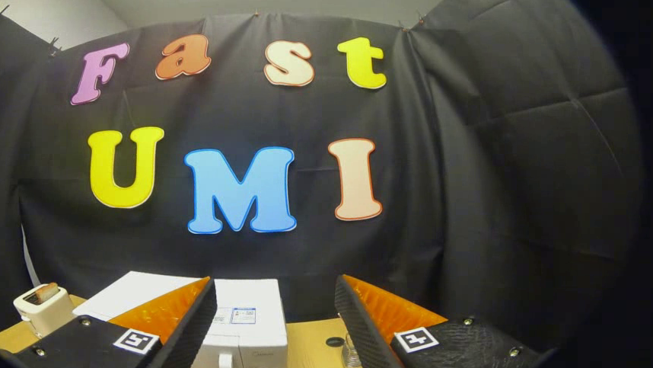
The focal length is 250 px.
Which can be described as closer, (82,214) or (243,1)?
(82,214)

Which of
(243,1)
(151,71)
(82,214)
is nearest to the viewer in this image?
(82,214)

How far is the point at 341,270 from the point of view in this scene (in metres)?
0.76

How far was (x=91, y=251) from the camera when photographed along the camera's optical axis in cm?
54.5

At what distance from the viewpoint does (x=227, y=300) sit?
418 mm

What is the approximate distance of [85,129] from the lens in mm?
564

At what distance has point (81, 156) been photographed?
55.7 cm

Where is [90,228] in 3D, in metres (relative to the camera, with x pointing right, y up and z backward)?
(-0.792, -0.186, -0.552)

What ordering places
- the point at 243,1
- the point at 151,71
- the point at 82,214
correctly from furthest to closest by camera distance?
the point at 243,1, the point at 151,71, the point at 82,214

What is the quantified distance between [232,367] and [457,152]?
2.704ft

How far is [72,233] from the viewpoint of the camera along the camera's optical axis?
52.3 cm

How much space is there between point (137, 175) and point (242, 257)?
453 mm

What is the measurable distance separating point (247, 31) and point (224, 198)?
2.375 ft

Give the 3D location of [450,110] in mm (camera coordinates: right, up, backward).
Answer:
(425, 274, -731)

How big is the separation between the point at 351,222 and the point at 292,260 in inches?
8.91

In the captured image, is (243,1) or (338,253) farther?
(243,1)

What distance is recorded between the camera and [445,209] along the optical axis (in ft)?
2.43

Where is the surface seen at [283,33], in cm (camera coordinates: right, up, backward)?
(-13.4, 65.7, -78.2)

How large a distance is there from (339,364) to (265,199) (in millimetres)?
584

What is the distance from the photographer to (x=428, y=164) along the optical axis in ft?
2.59

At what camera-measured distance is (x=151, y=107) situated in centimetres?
64.6

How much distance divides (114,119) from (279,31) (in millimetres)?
723
